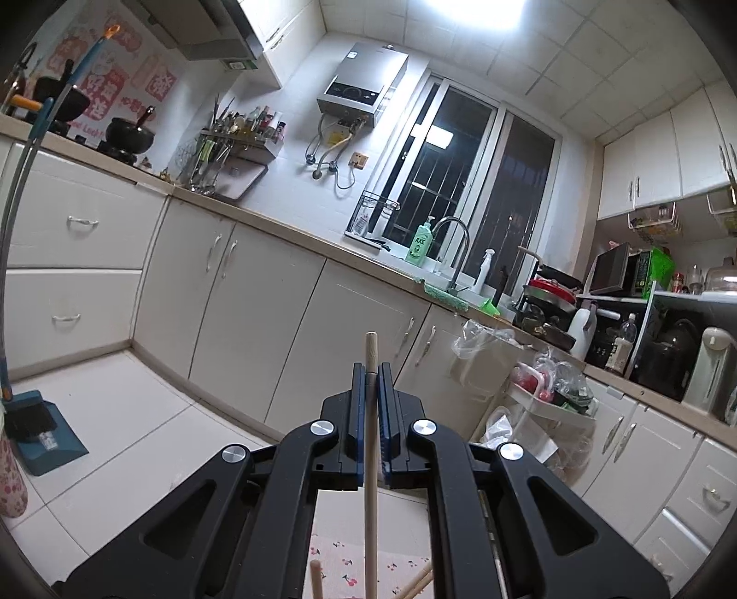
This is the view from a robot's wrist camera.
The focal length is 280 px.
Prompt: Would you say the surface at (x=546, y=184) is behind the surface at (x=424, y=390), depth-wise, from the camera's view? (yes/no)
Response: Yes.

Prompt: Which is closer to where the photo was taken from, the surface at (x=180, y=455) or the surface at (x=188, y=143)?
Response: The surface at (x=180, y=455).

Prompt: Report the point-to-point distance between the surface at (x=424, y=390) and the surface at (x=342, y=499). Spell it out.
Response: Twenty inches.

